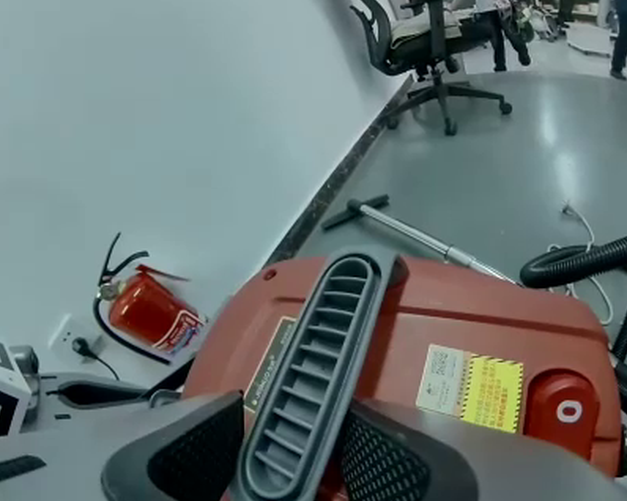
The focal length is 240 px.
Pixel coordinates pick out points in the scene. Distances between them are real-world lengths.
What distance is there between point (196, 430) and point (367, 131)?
1.392m

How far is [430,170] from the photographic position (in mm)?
908

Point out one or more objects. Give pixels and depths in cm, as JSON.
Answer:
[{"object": "dark grey slatted handle", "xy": [311, 347], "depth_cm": 9.8}, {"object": "metal tube", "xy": [437, 249], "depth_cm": 57.6}]

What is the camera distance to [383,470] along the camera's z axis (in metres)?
0.062

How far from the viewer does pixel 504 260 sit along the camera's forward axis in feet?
1.774

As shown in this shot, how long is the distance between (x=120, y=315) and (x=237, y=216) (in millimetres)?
418

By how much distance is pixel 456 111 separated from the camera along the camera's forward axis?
1.176m

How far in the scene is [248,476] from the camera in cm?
6.8

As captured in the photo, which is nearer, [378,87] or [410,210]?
[410,210]

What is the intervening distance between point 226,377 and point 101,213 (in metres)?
0.508

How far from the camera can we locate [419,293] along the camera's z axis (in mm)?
122

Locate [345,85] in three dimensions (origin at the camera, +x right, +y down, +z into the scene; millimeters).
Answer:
(165, -792, 1047)

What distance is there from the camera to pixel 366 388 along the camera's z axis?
109mm

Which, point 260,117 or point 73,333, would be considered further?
point 260,117

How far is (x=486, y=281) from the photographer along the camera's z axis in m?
0.115

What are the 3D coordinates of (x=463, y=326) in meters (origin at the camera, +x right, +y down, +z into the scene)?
(0.074, 0.035, 0.103)

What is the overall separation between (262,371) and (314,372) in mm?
52

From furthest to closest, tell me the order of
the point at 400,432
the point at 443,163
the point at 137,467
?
1. the point at 443,163
2. the point at 400,432
3. the point at 137,467
